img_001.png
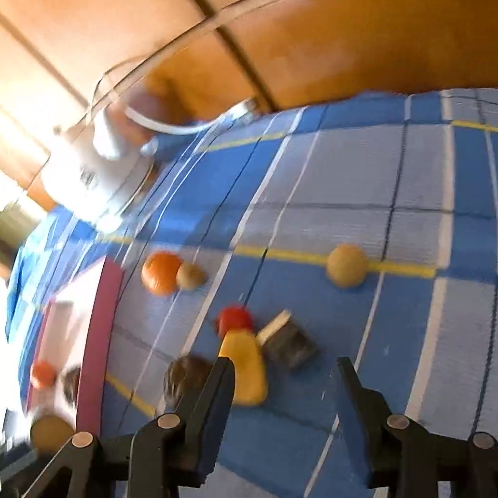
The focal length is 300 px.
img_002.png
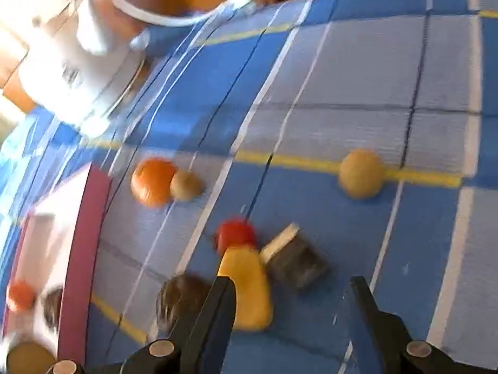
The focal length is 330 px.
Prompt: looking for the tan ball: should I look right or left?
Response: right

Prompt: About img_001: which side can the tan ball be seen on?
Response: right

